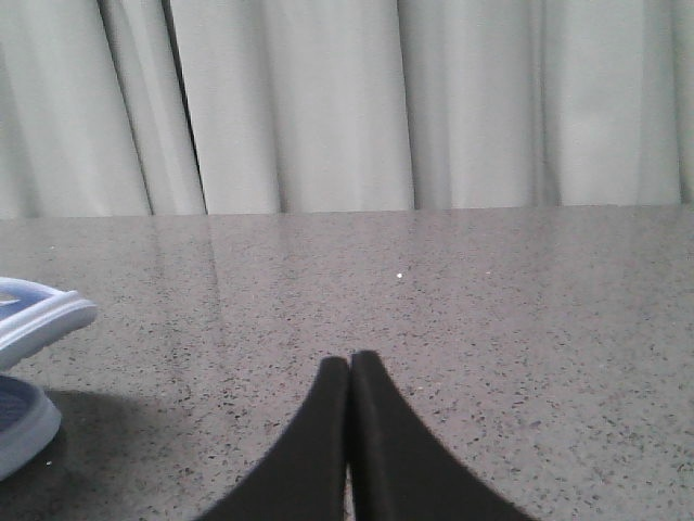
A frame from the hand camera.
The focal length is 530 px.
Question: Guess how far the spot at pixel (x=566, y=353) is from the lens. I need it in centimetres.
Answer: I'd estimate 31.7 centimetres.

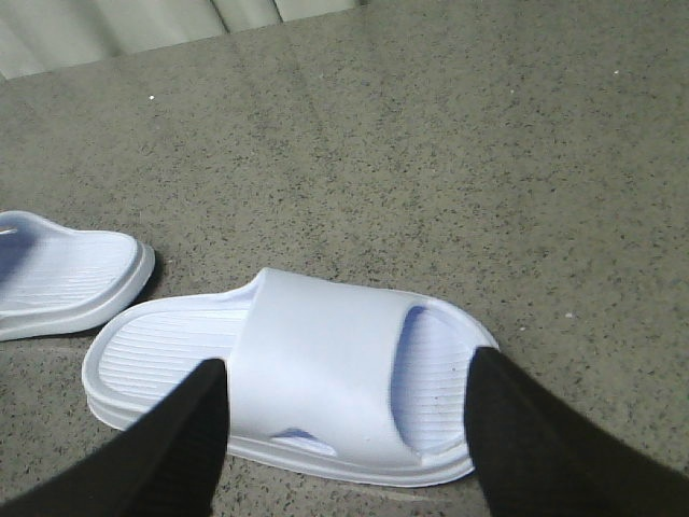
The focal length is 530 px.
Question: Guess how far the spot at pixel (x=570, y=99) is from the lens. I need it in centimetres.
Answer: I'd estimate 38.5 centimetres.

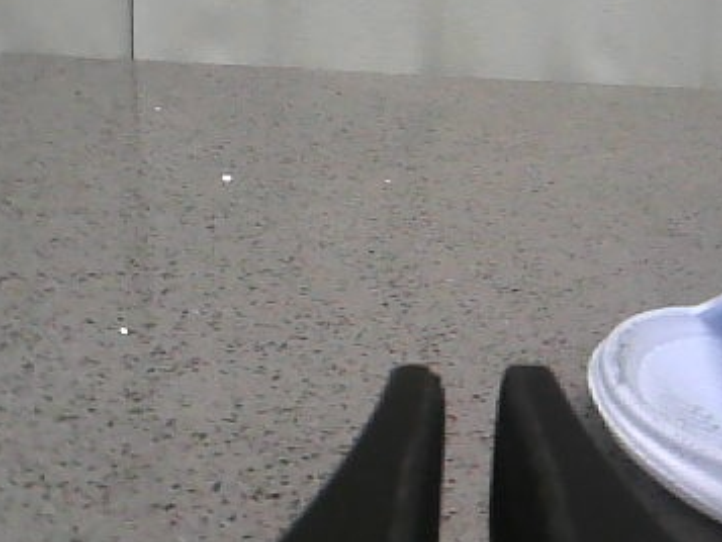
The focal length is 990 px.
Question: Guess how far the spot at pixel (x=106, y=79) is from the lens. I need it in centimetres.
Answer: I'd estimate 59.4 centimetres.

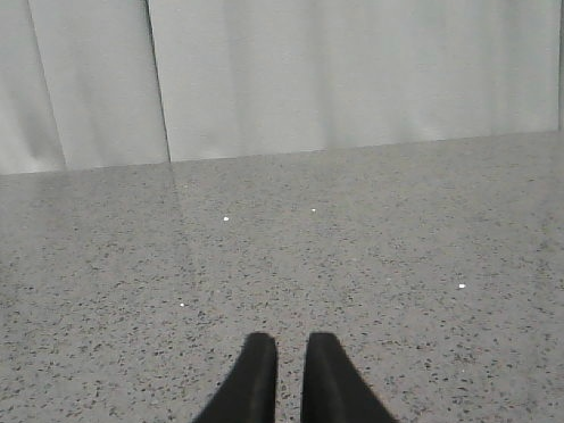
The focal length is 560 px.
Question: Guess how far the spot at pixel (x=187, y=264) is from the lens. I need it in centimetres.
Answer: I'd estimate 39.1 centimetres.

